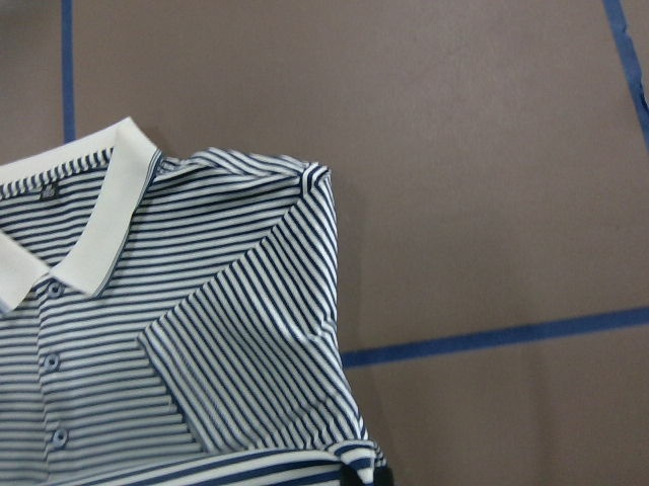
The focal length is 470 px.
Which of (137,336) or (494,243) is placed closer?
(494,243)

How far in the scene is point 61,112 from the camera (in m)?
0.370

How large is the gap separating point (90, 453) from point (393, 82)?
0.319 meters

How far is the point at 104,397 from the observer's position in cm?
30.9

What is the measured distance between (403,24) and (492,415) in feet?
0.869

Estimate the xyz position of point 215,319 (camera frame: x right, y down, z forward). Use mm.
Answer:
(-72, 51, 304)

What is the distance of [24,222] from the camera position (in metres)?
0.352

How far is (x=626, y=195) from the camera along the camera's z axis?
283 millimetres

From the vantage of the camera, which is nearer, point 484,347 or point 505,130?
point 484,347

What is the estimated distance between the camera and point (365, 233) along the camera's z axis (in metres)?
0.306

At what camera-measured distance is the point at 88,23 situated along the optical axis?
0.382 meters

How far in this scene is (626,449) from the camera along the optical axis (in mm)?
258

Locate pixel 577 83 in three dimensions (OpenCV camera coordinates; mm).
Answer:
(162, -102, 301)

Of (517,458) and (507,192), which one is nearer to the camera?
(517,458)

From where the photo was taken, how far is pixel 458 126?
1.018 feet

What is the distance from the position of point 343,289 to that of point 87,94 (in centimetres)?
25.6

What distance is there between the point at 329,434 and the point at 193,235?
158 mm

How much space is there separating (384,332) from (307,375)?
5.4cm

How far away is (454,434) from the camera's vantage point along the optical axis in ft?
0.899

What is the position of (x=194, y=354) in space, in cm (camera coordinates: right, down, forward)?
(-8.5, 7.3, 30.3)

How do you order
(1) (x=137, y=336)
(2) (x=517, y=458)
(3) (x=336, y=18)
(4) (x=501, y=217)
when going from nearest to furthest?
(2) (x=517, y=458) < (4) (x=501, y=217) < (1) (x=137, y=336) < (3) (x=336, y=18)

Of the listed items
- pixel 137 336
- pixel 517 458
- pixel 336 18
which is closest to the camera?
pixel 517 458

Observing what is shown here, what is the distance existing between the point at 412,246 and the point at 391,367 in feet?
0.250
